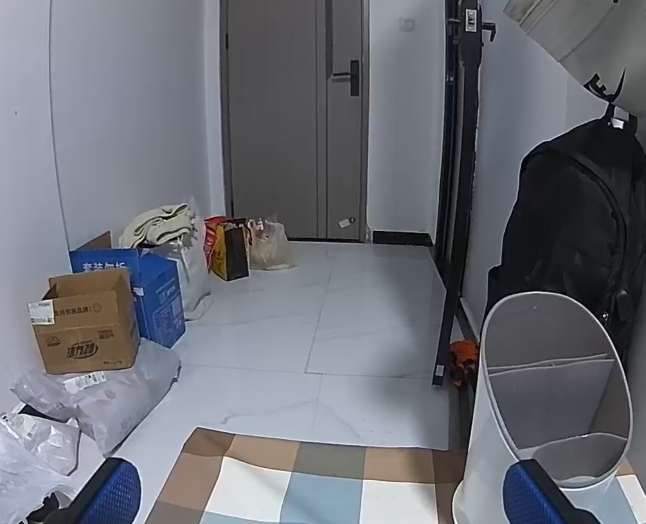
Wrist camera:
farther from lens, the black backpack @ (577, 234) or the grey door @ (297, 81):
The grey door.
farther from lens, point (354, 254) or the white utensil holder @ (550, 427):
Point (354, 254).
farther from lens, point (440, 79) or point (120, 274):
Point (440, 79).
farther from lens, point (483, 83) or point (533, 59):
Point (483, 83).
